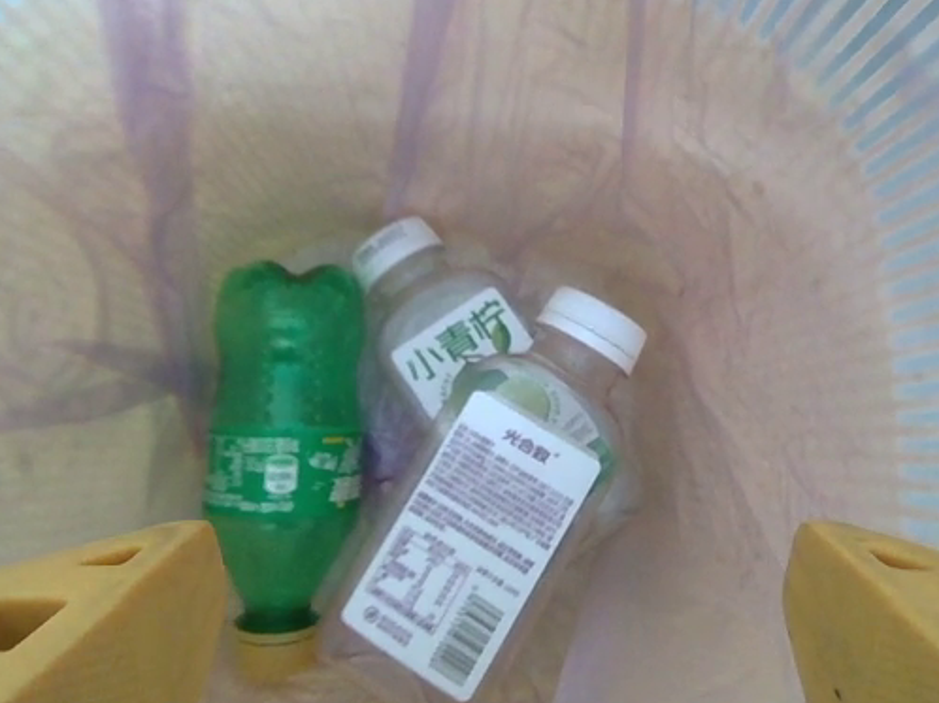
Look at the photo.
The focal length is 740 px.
| required vertical end effector shift to the white-capped bottle seen at column 438, row 600, wrist frame | 13.8 cm down |
| tool tip to the green bottle seen at column 283, row 481 | 20.6 cm |
| the white-capped bottle seen at column 438, row 600 sideways correction | 2.3 cm left |
| TCP approach offset of the white-capped bottle seen at column 438, row 600 | 11.1 cm |
